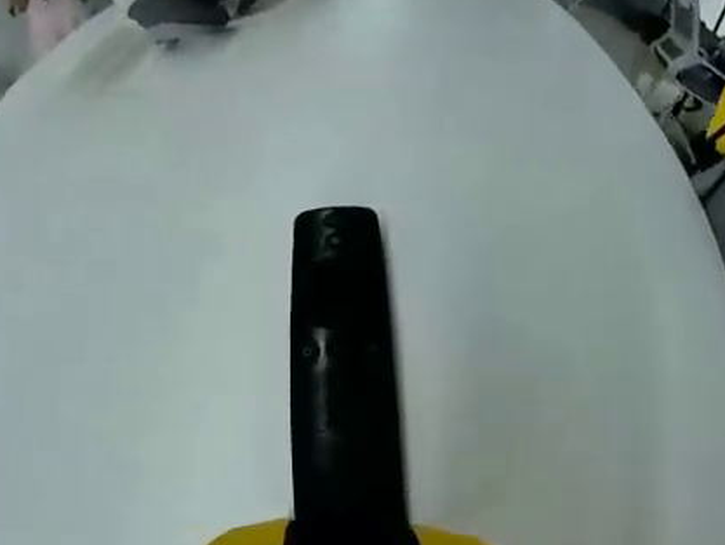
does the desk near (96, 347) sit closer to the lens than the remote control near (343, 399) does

no

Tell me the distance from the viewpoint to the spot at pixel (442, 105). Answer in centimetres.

22.9 cm

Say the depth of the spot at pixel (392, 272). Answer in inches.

6.4 in

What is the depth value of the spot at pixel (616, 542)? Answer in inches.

3.8 in

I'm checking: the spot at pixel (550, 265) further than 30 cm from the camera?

no

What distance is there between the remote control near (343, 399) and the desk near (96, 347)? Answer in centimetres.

13.0 cm

